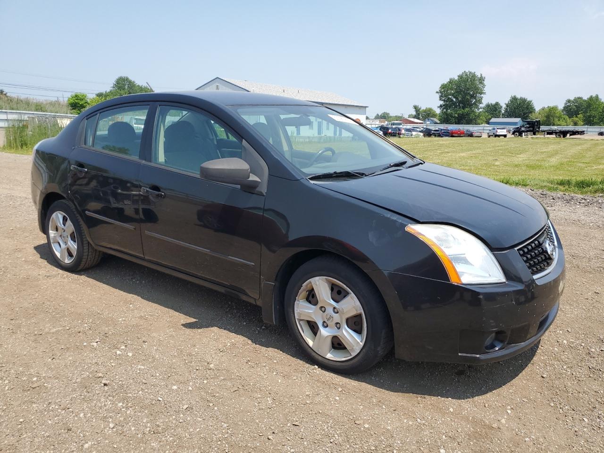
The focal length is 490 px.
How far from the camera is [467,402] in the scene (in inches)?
112

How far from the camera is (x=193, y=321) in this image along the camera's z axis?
3.83 m

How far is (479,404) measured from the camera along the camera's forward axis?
2.83 meters

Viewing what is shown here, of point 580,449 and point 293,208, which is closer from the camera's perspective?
point 580,449

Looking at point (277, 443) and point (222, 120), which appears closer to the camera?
point (277, 443)

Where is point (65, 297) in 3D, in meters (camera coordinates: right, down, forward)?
(-2.05, 0.61, 4.27)

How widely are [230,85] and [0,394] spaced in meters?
49.5

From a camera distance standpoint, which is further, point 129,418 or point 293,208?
point 293,208

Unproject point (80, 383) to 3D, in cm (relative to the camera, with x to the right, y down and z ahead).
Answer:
(-133, 94, 296)

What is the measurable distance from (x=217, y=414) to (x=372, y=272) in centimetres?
116

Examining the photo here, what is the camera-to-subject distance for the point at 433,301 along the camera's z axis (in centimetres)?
269

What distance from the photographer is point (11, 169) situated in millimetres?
11867

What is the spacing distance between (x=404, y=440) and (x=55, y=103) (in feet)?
84.8

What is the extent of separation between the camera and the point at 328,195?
3.06 meters

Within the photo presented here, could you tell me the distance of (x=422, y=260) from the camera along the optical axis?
8.86 feet

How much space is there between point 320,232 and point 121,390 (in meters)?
1.50

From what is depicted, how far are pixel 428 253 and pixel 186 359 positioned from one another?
1.73 metres

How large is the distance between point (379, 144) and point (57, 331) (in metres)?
2.98

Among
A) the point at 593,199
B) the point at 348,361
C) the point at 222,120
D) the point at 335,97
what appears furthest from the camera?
the point at 335,97

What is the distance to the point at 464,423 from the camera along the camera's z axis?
2.66 metres

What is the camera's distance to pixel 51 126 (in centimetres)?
1792

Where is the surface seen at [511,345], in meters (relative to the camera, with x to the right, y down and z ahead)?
(1.20, 0.68, 2.81)

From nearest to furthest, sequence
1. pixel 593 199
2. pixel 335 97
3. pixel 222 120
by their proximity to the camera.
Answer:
pixel 222 120
pixel 593 199
pixel 335 97
